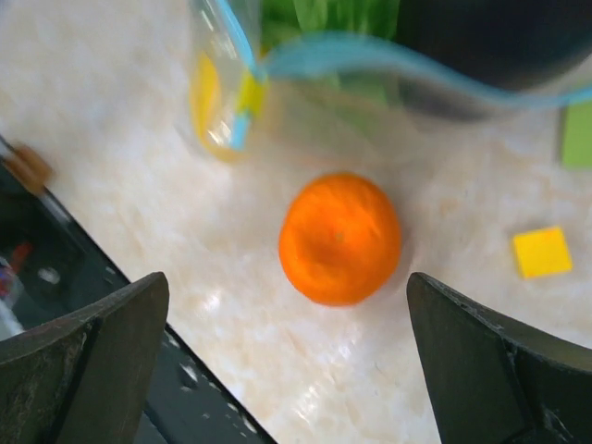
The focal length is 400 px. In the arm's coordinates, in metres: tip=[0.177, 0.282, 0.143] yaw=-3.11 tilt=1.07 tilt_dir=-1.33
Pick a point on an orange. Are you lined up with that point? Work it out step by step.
Orange: pixel (339, 238)
Spot straight below the gripper: (345, 284)
Error right in the image ≈ -0.003 m
Error up in the image ≈ 0.027 m
Image right, in the arm's axes = (cos(yaw), sin(yaw)) = (cos(-3.11), sin(-3.11)) = (-1.000, -0.032)
Image up, in the arm's axes = (-sin(yaw), cos(yaw)) = (0.032, -1.000)
Move = error right * image right + error up * image up = -0.003 * (-1.000, -0.032) + 0.027 * (0.032, -1.000) = (0.004, -0.027) m
New position = tip + move = (0.177, 0.282) + (0.004, -0.027) = (0.181, 0.255) m
Distance to move = sqrt(0.004^2 + (-0.027)^2) = 0.027 m
Lined up (within 0.02 m)? 0.027 >= 0.02, so no
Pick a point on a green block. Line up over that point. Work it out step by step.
Green block: pixel (590, 116)
Spot straight below the gripper: (345, 284)
Error right in the image ≈ 0.141 m
Error up in the image ≈ 0.099 m
Image right, in the arm's axes = (cos(yaw), sin(yaw)) = (cos(-3.11), sin(-3.11)) = (-1.000, -0.032)
Image up, in the arm's axes = (-sin(yaw), cos(yaw)) = (0.032, -1.000)
Move = error right * image right + error up * image up = 0.141 * (-1.000, -0.032) + 0.099 * (0.032, -1.000) = (-0.138, -0.104) m
New position = tip + move = (0.177, 0.282) + (-0.138, -0.104) = (0.039, 0.178) m
Distance to move = sqrt((-0.138)^2 + (-0.104)^2) = 0.173 m
Already lined up (within 0.02 m)? 0.173 >= 0.02, so no
